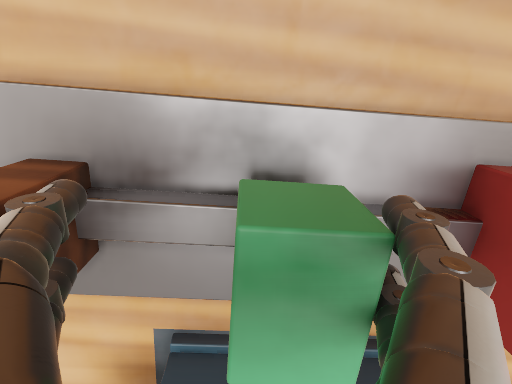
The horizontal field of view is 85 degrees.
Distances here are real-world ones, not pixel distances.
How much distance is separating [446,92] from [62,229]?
239 millimetres

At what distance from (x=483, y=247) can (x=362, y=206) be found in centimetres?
12.5

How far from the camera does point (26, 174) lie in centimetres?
15.8

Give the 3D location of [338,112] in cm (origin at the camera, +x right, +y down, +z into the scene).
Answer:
(5.4, -5.2, 18.5)

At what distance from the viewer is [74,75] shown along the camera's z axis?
0.610ft

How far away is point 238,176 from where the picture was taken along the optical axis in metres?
0.20

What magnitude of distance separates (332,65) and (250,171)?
9.0 centimetres

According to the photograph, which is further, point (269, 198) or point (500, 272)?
point (500, 272)

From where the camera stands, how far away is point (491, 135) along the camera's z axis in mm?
194

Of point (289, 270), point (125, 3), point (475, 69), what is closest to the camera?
point (289, 270)

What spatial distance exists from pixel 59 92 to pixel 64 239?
0.12m

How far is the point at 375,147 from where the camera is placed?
194mm

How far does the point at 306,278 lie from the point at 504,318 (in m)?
0.15

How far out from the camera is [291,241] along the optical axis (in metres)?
0.10

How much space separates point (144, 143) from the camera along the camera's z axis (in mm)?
188

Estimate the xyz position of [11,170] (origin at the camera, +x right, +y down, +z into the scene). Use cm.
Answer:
(-14.1, -1.2, 16.2)

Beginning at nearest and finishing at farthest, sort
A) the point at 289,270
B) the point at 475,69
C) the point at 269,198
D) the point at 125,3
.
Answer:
the point at 289,270, the point at 269,198, the point at 125,3, the point at 475,69

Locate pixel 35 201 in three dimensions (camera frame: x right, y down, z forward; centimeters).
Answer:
(-7.5, 0.3, 9.6)

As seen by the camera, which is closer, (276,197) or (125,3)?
(276,197)

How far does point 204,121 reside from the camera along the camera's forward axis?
18.4 centimetres

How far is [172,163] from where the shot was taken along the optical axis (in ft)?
0.63

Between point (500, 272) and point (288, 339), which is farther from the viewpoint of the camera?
point (500, 272)
